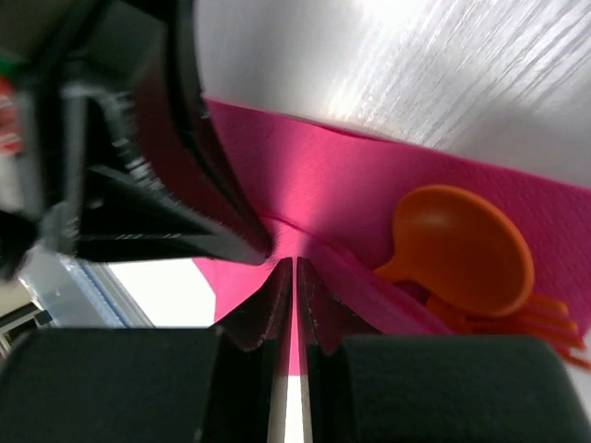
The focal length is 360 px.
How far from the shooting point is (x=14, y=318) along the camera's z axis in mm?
2279

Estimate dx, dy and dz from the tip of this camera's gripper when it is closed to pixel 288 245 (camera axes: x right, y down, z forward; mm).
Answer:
(-2, -9, 18)

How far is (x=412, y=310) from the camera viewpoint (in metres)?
0.135

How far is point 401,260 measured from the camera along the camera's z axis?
0.427ft

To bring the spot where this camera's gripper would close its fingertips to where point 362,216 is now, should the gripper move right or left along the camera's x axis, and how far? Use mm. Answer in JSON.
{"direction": "right", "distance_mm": 26}

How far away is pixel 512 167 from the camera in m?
0.094

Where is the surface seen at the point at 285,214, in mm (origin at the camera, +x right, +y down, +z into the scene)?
(-5, -5, 162)

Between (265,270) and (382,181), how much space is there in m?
0.087

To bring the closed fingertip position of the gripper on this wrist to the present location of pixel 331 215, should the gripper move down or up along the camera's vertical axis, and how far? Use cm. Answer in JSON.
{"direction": "up", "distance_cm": 2.2}

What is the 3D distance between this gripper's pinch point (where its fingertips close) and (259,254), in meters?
0.024

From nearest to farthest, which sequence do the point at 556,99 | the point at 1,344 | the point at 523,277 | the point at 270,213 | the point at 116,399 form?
the point at 116,399, the point at 556,99, the point at 523,277, the point at 270,213, the point at 1,344

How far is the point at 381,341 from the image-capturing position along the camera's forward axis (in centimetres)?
3.3

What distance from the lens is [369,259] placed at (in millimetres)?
141

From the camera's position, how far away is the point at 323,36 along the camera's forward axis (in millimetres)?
114

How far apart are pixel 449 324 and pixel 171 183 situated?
0.104m

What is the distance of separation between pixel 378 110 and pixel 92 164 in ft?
0.272

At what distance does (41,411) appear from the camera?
30 mm

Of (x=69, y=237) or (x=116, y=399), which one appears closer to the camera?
(x=116, y=399)

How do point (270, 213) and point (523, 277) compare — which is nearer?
point (523, 277)

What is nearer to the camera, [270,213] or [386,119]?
[386,119]

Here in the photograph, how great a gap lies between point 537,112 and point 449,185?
0.097 ft

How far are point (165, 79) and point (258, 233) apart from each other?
0.085m

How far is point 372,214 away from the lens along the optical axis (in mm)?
131

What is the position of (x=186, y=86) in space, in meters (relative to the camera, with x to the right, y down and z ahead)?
(-0.031, -0.039, 0.101)

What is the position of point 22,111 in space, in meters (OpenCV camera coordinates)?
(-0.046, -0.020, 0.060)

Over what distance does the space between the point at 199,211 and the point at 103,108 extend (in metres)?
0.056

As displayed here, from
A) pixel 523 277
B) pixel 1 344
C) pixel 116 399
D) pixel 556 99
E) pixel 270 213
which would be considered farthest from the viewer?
pixel 1 344
